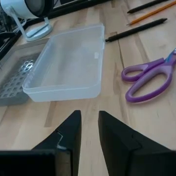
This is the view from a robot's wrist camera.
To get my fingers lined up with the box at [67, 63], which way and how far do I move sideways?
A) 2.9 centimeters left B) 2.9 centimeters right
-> A)
